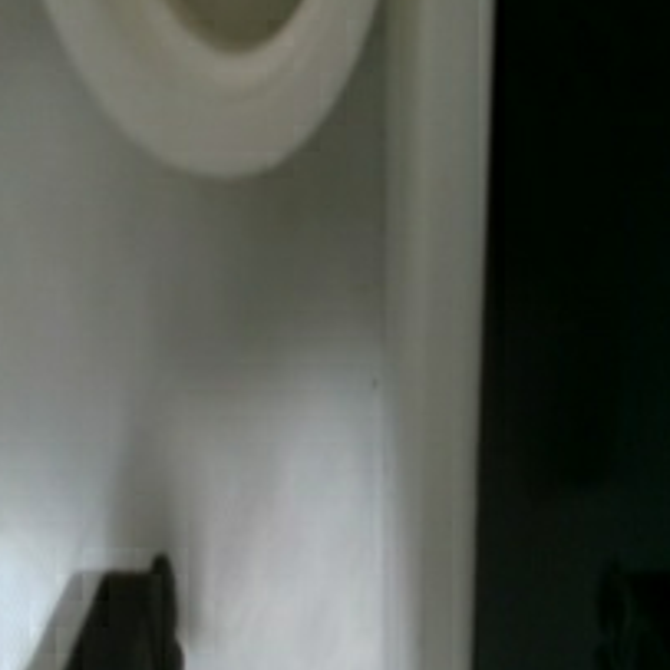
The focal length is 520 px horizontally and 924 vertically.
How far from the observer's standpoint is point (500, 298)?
87mm

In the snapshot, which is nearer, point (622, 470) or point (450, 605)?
point (450, 605)

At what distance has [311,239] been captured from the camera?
0.268 ft

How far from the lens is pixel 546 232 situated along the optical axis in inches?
3.34

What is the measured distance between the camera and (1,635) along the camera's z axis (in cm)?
8.9

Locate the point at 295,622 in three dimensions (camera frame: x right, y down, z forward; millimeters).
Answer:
(-7, 28, 92)

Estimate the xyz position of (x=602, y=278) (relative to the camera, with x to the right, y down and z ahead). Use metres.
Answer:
(0.045, -0.005, 0.087)

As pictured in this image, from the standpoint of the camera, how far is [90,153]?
0.078 meters

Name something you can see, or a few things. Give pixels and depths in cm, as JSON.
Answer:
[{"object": "white panel", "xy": [275, 397], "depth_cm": 8.6}]

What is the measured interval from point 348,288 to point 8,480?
0.188 feet

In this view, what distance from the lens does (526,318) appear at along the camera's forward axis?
0.287 ft

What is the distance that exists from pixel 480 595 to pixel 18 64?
9.0cm

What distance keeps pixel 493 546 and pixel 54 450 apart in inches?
2.98

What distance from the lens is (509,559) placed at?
3.78 inches

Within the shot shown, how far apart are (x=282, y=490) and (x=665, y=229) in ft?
0.226

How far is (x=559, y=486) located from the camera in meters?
0.094
